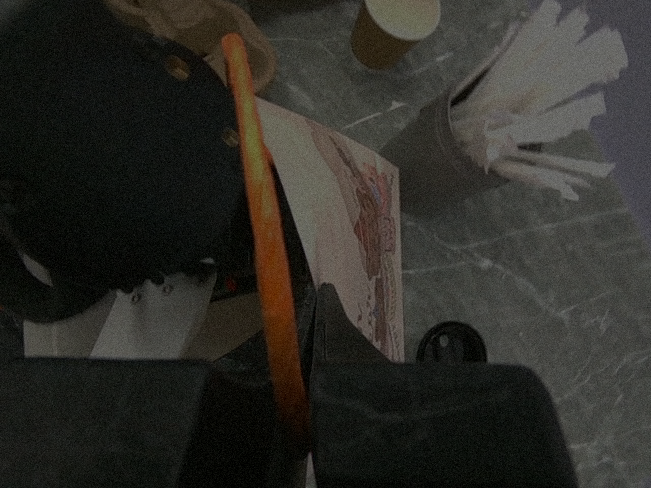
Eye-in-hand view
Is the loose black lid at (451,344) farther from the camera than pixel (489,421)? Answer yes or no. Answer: yes
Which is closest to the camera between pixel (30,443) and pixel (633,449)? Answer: pixel (30,443)
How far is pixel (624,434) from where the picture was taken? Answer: 53.9 centimeters
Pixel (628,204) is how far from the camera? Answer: 60.2 centimeters
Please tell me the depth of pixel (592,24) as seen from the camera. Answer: 54.7 centimeters
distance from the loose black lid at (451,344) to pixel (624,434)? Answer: 29.8 centimeters
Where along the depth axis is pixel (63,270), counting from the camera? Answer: 7.9 centimeters
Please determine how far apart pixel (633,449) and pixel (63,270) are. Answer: 71.0 centimeters
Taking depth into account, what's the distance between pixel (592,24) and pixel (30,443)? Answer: 71.6 centimeters
